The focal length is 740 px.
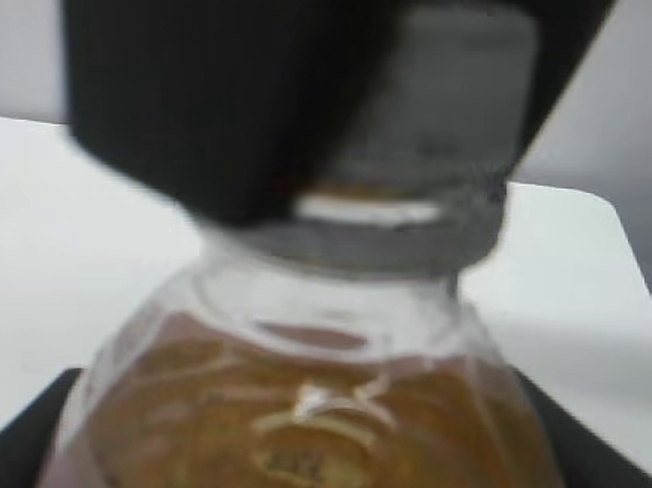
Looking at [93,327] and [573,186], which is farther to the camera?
[573,186]

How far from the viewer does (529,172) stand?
59.6cm

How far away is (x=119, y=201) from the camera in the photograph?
18.90 inches

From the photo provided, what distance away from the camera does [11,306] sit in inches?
14.27

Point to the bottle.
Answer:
(302, 448)

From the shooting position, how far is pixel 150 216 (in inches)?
18.24

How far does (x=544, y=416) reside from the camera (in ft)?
0.34

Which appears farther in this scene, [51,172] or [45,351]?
[51,172]

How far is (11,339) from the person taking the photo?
33.8cm

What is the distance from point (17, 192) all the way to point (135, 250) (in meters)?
0.12

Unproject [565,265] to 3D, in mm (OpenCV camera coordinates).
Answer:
(141, 12, 451)

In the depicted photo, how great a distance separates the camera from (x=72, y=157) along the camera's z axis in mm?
544

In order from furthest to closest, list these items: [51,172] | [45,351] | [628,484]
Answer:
[51,172], [45,351], [628,484]

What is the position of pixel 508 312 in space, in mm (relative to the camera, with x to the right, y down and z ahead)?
(95, 35, 399)

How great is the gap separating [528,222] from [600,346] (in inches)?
5.63

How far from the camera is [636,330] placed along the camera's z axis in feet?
1.29

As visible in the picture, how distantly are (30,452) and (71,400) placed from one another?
14 mm

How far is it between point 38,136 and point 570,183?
425mm
